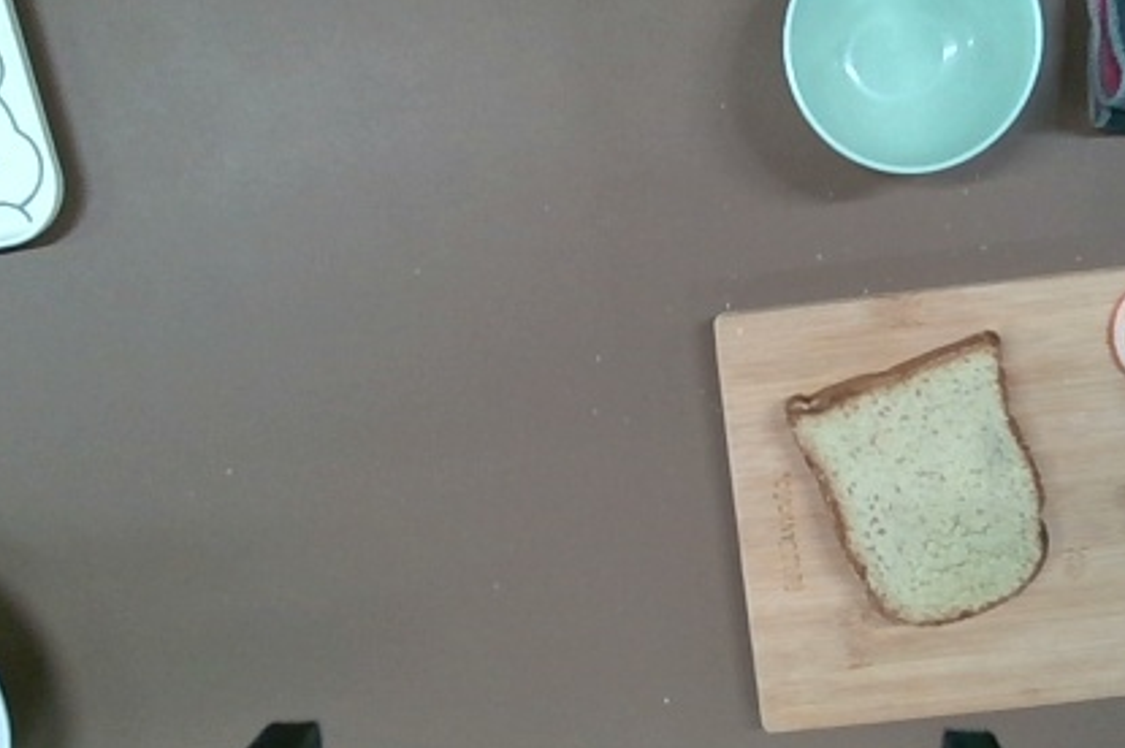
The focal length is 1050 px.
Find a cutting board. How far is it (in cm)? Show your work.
Pixel: (1093, 627)
Endpoints: (1027, 281), (1075, 698)
Apparent size = sqrt((1075 - 1027)**2 + (698 - 281)**2) = 420 px
Actual size ~ 23.6 cm
Depth = focal length * actual size / apparent size = 1050 * 23.6 / 420 = 59.0 cm
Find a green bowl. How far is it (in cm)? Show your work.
Pixel: (912, 28)
Endpoints: (784, 39), (1042, 39)
Apparent size = 1042 - 784 = 258 px
Actual size ~ 11.9 cm
Depth = focal length * actual size / apparent size = 1050 * 11.9 / 258 = 48.4 cm
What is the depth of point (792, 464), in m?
0.56
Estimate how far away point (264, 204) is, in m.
0.55
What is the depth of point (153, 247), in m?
0.56
